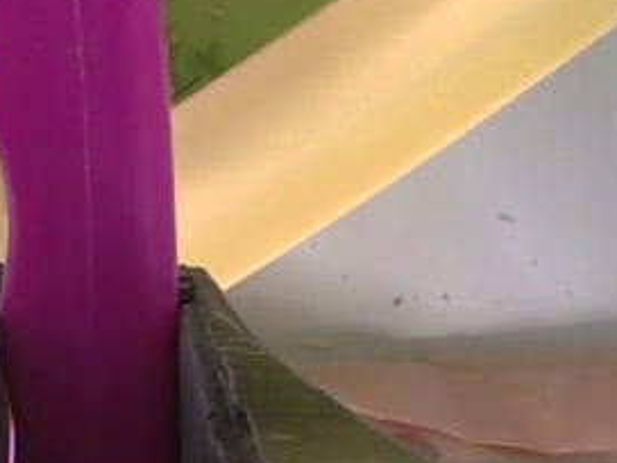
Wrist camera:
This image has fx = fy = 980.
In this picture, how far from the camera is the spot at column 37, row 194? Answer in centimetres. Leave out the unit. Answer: 11.3
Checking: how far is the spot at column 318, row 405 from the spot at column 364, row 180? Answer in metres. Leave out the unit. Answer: 0.102
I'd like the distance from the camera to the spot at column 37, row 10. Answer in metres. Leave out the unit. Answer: 0.110
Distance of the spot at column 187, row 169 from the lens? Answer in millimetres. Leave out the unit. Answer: 166
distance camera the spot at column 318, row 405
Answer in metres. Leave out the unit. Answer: 0.095
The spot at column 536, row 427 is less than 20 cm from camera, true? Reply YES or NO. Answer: NO
